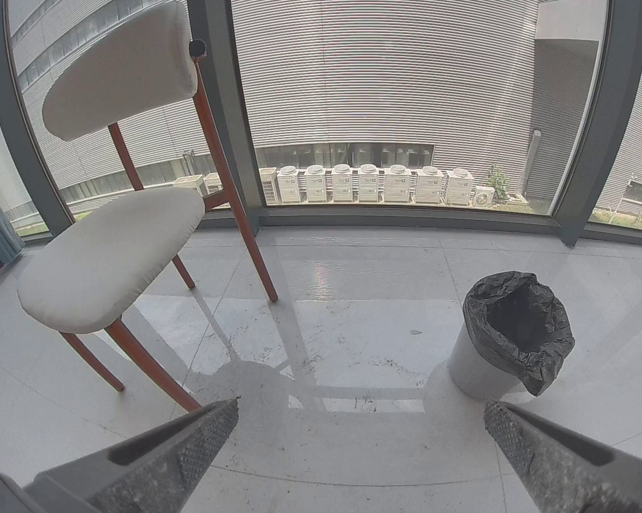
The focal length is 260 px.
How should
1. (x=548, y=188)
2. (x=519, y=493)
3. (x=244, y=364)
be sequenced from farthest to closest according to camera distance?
(x=548, y=188) > (x=244, y=364) > (x=519, y=493)

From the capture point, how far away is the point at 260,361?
0.660 meters

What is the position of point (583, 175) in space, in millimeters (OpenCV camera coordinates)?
(1096, -377, 759)

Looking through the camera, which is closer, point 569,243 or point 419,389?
point 419,389

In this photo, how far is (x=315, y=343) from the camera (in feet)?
2.264

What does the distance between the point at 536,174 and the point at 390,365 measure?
40.99 inches

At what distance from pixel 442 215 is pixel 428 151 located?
27.2 centimetres

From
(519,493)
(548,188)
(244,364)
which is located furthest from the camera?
(548,188)

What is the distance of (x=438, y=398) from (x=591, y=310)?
27.72 inches

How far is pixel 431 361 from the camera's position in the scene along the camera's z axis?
0.608 meters

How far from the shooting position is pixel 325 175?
107.0 cm

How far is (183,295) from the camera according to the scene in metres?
0.878

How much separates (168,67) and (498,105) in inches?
41.22

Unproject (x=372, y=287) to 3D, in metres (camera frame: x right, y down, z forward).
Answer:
(0.166, 0.100, 0.829)

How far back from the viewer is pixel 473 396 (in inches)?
19.74

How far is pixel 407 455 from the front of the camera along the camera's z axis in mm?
442

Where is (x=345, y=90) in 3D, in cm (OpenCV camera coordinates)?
(7.5, -60.2, 85.8)

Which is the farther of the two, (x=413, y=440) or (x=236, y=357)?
(x=236, y=357)

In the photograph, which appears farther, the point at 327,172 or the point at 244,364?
the point at 327,172

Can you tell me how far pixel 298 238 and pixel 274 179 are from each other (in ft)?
0.915

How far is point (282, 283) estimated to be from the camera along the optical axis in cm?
88.0

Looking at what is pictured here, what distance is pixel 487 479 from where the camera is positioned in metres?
0.364

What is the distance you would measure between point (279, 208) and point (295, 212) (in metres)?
0.086
